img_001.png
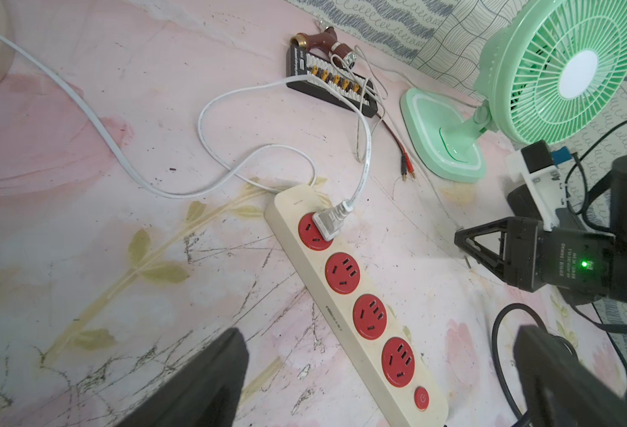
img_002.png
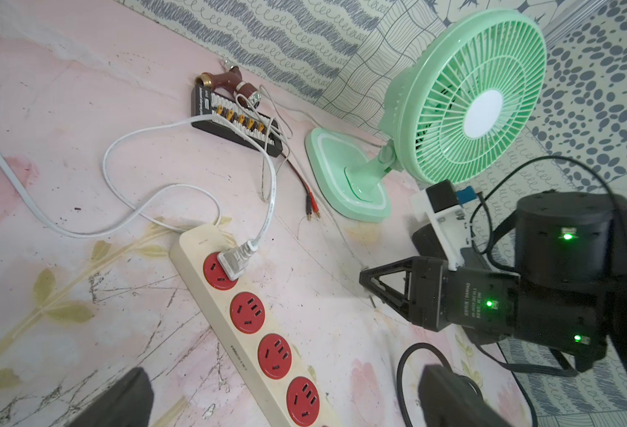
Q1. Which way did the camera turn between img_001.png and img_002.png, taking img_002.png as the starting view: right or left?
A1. left

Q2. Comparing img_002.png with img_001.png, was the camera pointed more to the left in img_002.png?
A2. no

